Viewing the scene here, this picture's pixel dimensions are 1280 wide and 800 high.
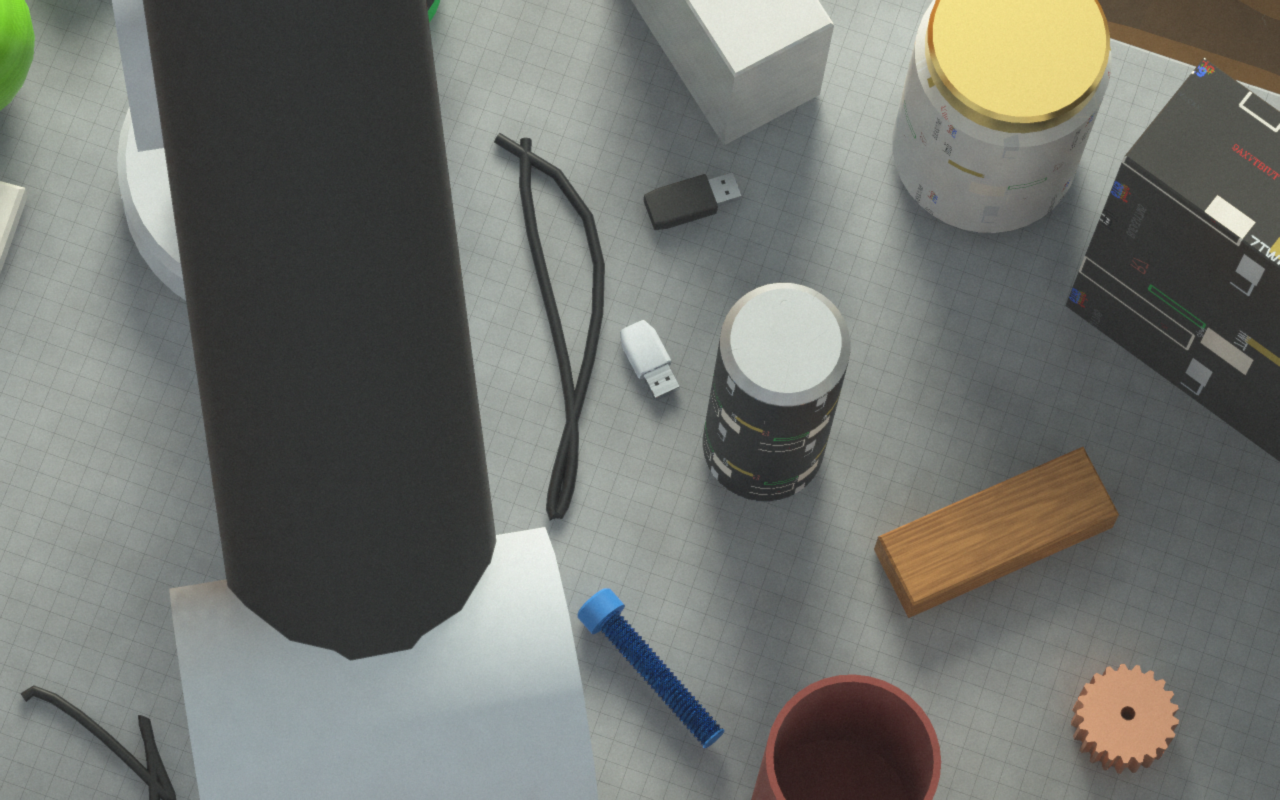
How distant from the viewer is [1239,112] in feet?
5.475

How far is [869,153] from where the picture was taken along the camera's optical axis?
6.044ft

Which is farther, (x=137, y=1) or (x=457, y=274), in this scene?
(x=137, y=1)

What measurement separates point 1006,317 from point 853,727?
20.9cm

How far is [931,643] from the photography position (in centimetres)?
176.8

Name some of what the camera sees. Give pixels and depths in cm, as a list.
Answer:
- USB stick (690, 200): 182.1 cm
- can (775, 391): 166.1 cm

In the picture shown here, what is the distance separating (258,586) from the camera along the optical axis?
118.5 centimetres

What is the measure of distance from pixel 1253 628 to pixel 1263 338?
0.460 feet

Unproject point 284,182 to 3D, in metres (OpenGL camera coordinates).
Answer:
(-0.099, 0.060, -1.147)

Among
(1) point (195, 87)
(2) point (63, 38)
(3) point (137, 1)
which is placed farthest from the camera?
(2) point (63, 38)

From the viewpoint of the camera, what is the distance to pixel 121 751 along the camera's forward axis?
5.686 feet

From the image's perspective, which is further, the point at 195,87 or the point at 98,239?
the point at 98,239

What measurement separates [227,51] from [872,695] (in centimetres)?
61.1

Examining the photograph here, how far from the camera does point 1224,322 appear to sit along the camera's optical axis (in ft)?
5.655

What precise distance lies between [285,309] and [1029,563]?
684 mm

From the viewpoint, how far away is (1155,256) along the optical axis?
5.633 feet

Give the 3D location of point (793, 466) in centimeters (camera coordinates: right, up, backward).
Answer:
(6.5, -2.8, -174.1)

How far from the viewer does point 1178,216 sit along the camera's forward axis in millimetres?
1671
